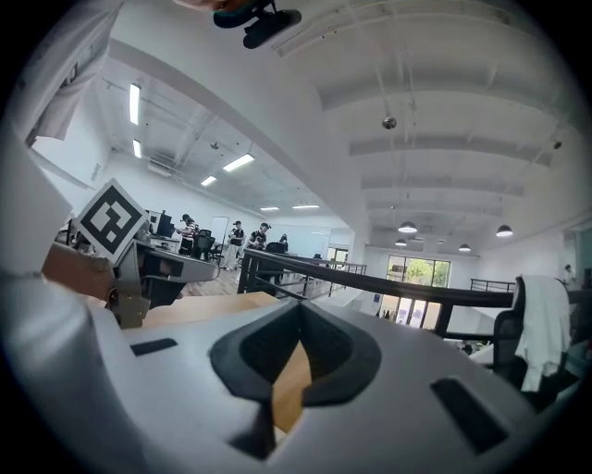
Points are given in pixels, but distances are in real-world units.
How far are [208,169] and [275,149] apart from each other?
475.9 centimetres

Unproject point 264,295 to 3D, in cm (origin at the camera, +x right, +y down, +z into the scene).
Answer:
(-22.7, 42.3, 86.3)

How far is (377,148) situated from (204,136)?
4327 mm

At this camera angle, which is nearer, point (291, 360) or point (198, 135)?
point (291, 360)

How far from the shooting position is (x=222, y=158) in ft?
12.78

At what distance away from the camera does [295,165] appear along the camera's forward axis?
1.75 metres

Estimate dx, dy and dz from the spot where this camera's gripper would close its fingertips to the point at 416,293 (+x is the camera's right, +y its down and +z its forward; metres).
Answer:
(0.577, 0.245, 0.413)

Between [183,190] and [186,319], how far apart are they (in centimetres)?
604.6

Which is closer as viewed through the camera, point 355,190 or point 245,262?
point 245,262

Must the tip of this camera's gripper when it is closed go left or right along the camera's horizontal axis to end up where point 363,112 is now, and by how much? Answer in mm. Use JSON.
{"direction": "right", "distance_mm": 1181}

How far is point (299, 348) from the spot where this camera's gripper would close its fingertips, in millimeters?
452

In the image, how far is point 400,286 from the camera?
0.57 metres

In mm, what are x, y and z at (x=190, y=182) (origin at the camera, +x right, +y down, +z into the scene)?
(-4289, -1954, 4545)

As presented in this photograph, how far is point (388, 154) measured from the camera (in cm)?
262.8

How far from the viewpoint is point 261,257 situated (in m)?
1.18

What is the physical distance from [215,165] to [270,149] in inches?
162.30

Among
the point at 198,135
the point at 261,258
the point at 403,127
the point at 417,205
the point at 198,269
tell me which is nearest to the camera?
the point at 198,269

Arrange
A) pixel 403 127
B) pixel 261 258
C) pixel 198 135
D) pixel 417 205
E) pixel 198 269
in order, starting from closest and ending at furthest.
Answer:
pixel 198 269, pixel 261 258, pixel 403 127, pixel 198 135, pixel 417 205

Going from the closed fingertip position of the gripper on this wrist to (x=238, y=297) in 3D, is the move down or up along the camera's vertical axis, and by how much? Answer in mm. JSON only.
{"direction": "down", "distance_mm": 328}

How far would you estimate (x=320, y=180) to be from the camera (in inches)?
88.66

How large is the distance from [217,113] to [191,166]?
5076 millimetres

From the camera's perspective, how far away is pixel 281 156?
5.296 ft

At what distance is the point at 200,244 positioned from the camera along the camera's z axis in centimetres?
256.6

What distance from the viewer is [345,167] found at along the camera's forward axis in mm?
2988

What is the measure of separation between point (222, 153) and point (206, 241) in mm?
2772

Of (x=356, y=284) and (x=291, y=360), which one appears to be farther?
(x=356, y=284)

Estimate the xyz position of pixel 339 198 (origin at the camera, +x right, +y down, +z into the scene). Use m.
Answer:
(0.927, -0.748, 2.989)
